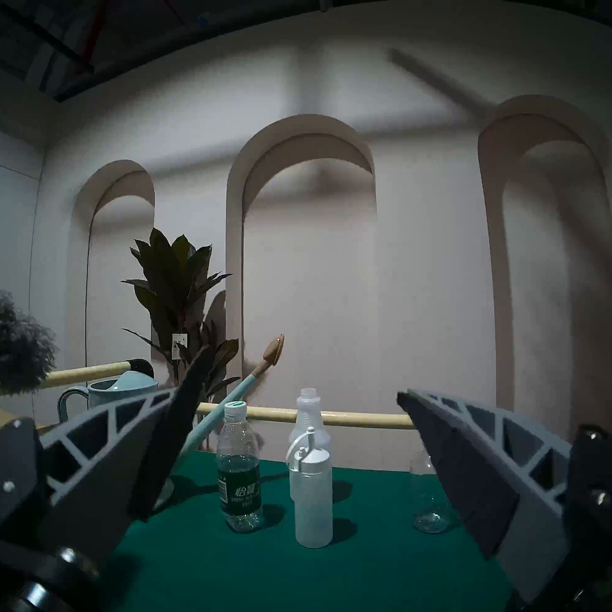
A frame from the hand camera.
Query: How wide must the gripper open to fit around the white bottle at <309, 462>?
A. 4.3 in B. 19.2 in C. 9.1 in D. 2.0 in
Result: D. 2.0 in
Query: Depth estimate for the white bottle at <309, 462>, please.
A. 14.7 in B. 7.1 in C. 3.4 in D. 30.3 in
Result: A. 14.7 in
